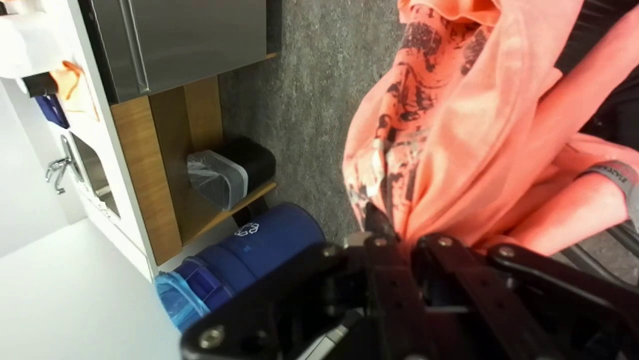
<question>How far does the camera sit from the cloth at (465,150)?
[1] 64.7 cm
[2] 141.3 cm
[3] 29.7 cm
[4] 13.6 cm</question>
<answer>4</answer>
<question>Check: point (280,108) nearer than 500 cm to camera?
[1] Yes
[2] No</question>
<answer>1</answer>
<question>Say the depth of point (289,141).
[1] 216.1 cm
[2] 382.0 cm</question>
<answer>1</answer>
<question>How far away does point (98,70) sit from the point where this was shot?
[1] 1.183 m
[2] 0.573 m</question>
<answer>1</answer>
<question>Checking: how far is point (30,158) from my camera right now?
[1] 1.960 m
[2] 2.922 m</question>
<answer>1</answer>
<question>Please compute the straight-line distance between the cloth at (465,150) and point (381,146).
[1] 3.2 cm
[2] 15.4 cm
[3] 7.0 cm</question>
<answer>1</answer>
